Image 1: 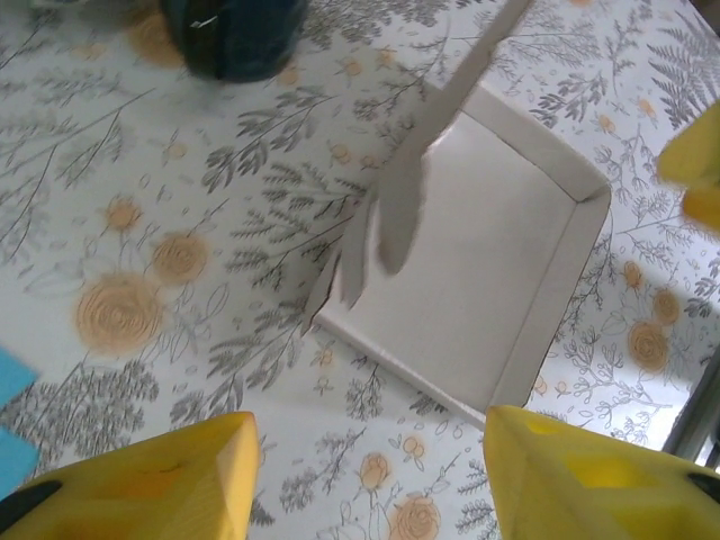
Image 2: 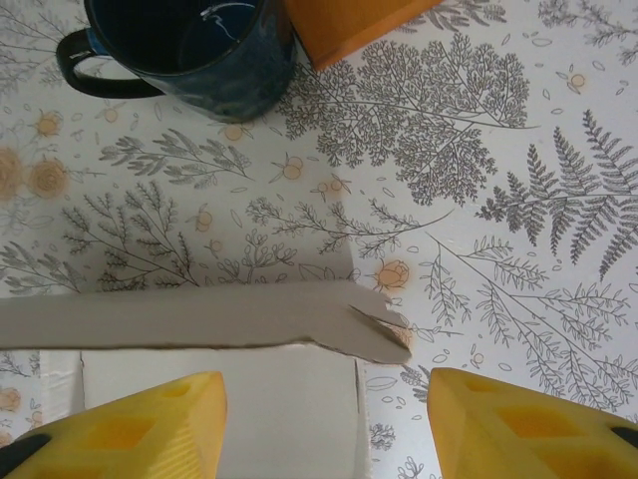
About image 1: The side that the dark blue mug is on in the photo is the left.
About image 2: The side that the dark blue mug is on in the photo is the left.
